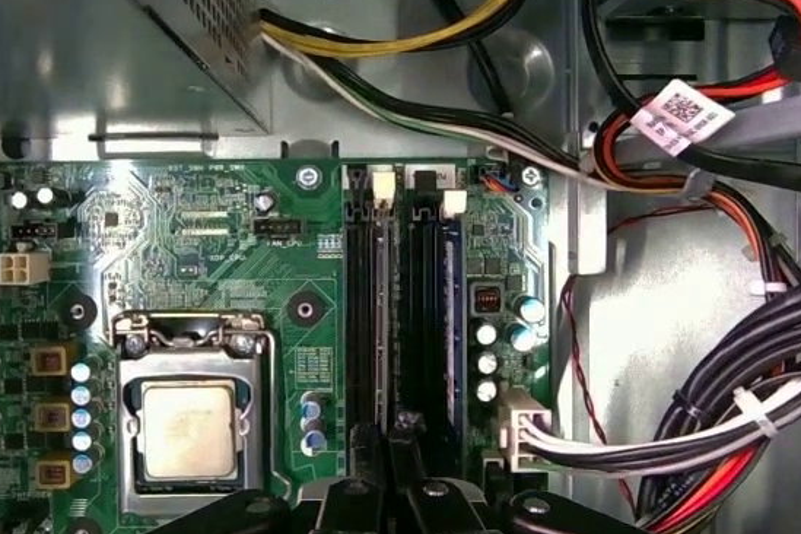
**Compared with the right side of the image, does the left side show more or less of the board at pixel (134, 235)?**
more

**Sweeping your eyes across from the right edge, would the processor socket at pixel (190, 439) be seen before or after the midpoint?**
after

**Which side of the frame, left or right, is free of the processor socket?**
right

